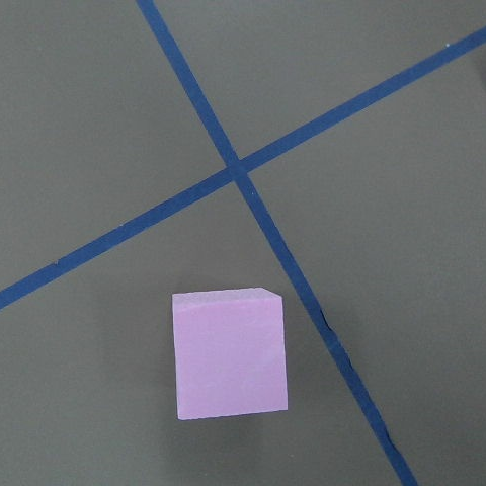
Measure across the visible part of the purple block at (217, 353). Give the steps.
True size ≈ 5.5 cm
Edge pixels: (175, 356), (284, 350)
Size in the image = sqrt((284 - 175)^2 + (356 - 350)^2) = 109 px
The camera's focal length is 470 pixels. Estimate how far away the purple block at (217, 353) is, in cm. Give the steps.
Distance from the camera = focal length * true size / size in the image = 470 * 5.5 / 109 = 23.7 cm
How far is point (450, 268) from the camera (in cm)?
33.0
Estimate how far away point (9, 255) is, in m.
0.301
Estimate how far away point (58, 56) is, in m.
0.303
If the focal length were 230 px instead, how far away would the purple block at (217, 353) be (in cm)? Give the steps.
Distance from the camera = focal length * true size / size in the image = 230 * 5.5 / 109 = 11.6 cm
